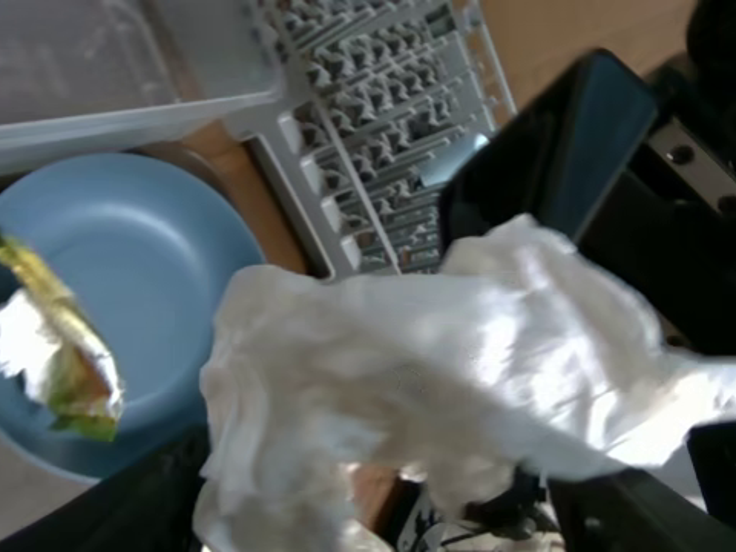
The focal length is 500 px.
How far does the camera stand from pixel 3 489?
0.28 meters

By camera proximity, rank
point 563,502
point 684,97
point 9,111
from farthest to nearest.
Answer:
1. point 9,111
2. point 684,97
3. point 563,502

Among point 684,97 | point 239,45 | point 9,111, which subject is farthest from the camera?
point 239,45

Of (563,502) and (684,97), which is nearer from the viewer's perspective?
(563,502)

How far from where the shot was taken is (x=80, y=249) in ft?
1.07

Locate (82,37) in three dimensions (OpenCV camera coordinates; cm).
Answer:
(-20.2, -16.9, 35.6)

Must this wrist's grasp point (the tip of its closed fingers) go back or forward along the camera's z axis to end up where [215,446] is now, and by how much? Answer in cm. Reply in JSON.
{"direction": "back", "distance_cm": 1.7}

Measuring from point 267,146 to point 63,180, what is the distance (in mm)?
178

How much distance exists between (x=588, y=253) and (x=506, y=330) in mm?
100

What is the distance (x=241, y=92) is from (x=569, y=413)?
413 mm

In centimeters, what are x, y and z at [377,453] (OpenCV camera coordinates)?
(0.2, 2.7, 7.5)

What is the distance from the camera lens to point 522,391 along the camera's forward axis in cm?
7.0

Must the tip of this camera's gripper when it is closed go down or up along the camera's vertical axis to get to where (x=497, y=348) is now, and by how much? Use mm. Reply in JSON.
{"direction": "up", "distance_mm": 23}

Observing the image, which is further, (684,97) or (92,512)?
(684,97)

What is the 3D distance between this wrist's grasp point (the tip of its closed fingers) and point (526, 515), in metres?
0.44

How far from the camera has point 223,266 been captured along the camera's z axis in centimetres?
39.0

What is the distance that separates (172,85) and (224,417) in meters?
0.40

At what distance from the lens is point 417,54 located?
70.8 cm

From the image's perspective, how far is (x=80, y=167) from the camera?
30.0 centimetres

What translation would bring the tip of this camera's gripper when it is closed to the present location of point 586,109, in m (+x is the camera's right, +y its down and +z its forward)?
(0.045, -0.070, 0.010)

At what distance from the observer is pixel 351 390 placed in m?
0.07

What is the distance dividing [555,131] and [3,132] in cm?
22.7

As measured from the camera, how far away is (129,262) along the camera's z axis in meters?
0.35

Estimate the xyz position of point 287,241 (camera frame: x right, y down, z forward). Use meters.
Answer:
(-0.078, -0.033, 0.488)

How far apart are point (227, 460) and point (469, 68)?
78.3cm

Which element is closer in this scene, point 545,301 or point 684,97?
point 545,301

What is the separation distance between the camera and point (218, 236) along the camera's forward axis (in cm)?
38.2
